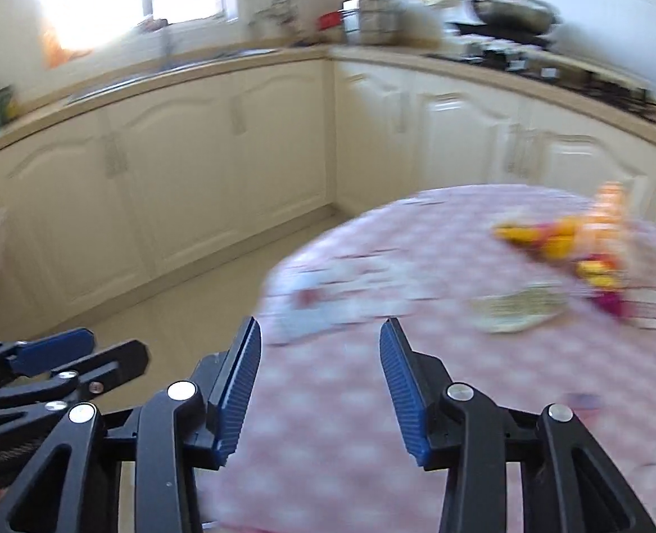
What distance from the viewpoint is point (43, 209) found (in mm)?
808

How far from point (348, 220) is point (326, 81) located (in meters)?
0.639

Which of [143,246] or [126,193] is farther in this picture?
[143,246]

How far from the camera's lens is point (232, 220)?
51.73 inches

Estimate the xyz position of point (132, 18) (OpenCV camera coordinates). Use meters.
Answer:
(-0.934, -1.161, 1.141)

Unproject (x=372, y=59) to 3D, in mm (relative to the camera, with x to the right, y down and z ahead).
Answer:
(159, -700, 1029)

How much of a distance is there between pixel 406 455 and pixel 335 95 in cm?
135.1

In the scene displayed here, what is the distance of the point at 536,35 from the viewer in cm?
79.5

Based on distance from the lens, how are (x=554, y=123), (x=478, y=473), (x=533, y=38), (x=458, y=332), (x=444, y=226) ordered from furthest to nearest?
(x=533, y=38) > (x=554, y=123) > (x=444, y=226) > (x=458, y=332) > (x=478, y=473)

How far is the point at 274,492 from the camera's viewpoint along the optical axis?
0.146 meters

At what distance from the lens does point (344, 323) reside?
0.768ft

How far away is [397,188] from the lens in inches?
49.03

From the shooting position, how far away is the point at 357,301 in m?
0.249

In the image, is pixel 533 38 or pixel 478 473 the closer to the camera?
pixel 478 473

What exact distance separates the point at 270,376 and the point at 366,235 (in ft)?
0.530

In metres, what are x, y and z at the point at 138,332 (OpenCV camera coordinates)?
(-0.684, 0.251, 1.111)

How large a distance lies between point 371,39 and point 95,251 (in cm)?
145.9

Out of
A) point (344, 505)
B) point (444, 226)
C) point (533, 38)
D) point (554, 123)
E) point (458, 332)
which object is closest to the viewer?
point (344, 505)

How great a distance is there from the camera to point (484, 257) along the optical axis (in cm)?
28.3

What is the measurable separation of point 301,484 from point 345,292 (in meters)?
0.143

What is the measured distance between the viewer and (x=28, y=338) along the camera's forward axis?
0.939 m

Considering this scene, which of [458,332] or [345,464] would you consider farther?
[458,332]

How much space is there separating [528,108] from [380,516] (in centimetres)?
91.5
